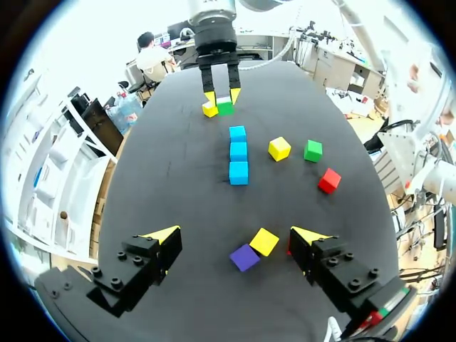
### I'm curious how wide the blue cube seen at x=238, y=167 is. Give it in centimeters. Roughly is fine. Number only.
3

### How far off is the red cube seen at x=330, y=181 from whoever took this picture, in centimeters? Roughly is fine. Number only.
22

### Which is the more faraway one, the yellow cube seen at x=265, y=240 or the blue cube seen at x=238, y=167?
blue cube

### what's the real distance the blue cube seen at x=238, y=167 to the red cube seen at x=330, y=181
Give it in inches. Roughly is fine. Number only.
6

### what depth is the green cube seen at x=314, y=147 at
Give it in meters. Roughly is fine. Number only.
0.26

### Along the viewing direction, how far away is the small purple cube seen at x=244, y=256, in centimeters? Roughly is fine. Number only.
18

